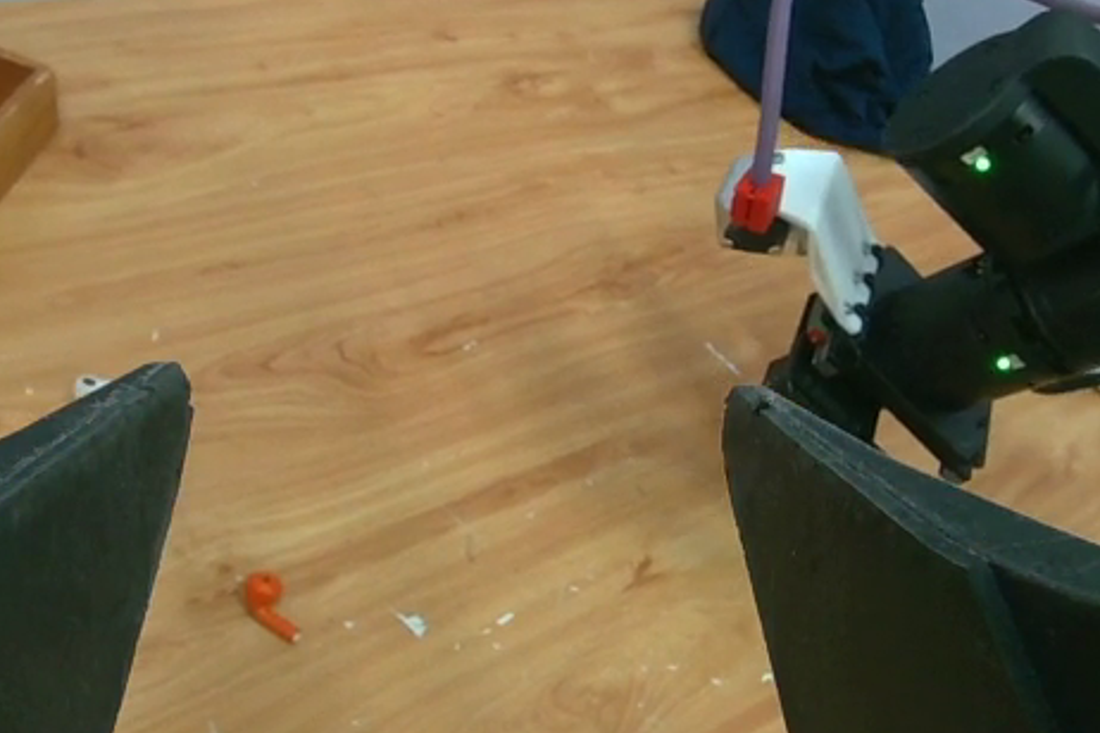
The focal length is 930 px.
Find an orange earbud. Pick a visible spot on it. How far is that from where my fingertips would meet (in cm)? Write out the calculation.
Where the fingertips would meet: at (448, 393), depth ≈ 14.9 cm
Orange earbud: at (260, 591), depth ≈ 38.6 cm
Forward = object depth − fingertip depth = 38.6 − 14.9 = 23.7 cm
Right of the fingertips ≈ -7.9 cm
Down from the fingertips ≈ 11.2 cm
Distance = √(forward² + right² + down²) = √(23.7² + (-7.9)² + 11.2²) = 27.4 cm
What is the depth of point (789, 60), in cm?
72.7
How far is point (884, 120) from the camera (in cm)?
73.4
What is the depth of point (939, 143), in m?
0.306
